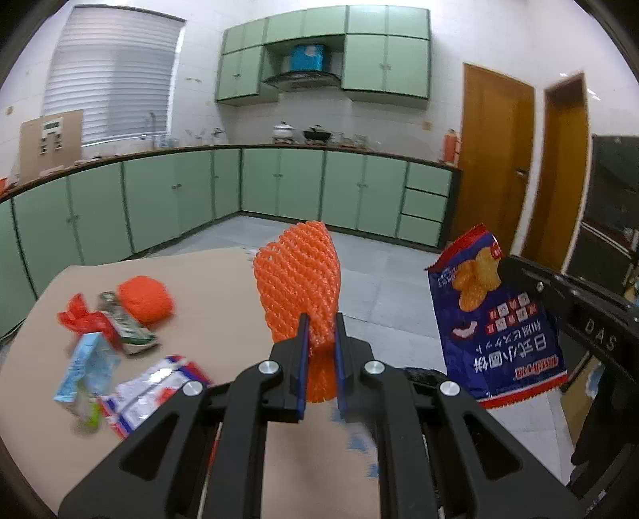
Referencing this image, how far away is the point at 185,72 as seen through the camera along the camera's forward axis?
65.77 inches

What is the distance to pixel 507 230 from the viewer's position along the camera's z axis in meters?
2.138

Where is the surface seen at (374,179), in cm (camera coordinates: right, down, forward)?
(43.4, -69.3, 195.3)

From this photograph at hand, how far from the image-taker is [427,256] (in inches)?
75.90

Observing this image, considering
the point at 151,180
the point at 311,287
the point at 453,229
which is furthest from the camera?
the point at 453,229

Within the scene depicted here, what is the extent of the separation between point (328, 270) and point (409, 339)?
103.2 centimetres

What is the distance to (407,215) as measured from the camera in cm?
197.3

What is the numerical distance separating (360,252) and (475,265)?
1746mm

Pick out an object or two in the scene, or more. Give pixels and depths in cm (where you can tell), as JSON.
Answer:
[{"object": "orange net ball", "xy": [146, 300]}, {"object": "blue snack bag", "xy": [495, 319], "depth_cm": 13.1}, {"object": "brown table", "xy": [212, 288], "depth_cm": 39.4}, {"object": "orange foam net sleeve", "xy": [302, 276]}, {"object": "red-and-white packet", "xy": [152, 391], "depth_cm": 18.2}, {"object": "blue carton", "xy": [86, 367]}]

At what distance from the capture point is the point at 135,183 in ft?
4.142

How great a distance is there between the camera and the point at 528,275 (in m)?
0.105

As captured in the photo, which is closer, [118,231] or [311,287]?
[311,287]

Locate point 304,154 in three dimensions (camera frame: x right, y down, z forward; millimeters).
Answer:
(-168, -973, 2079)

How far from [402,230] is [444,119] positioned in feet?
4.239

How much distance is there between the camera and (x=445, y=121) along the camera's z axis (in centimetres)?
196.2

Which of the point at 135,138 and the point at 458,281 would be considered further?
the point at 135,138

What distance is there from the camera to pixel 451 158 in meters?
1.789

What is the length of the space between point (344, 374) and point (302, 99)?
116.76 inches
